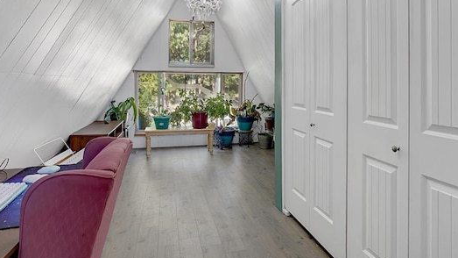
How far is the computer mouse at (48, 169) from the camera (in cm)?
158.8
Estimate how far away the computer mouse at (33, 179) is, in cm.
143.1
